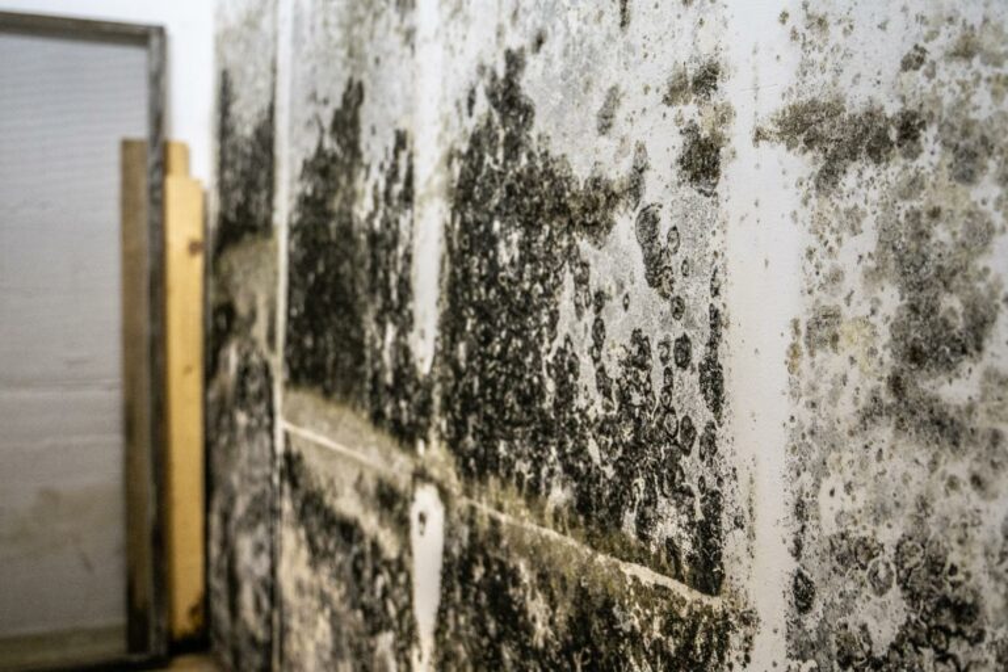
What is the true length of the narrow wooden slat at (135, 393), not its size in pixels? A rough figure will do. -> 1.1 m.
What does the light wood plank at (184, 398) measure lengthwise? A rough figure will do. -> 1.1 m.
